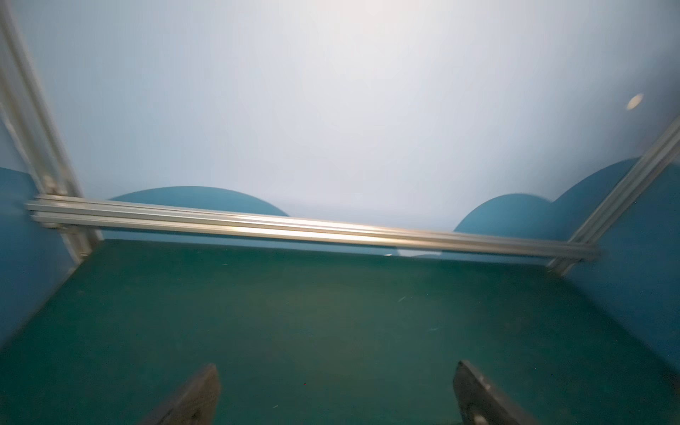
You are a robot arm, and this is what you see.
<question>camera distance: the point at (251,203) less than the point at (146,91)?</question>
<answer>no</answer>
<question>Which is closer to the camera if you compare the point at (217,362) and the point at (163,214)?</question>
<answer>the point at (217,362)</answer>
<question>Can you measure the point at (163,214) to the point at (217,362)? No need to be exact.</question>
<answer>23 centimeters</answer>
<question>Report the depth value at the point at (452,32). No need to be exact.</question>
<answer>33 centimeters</answer>
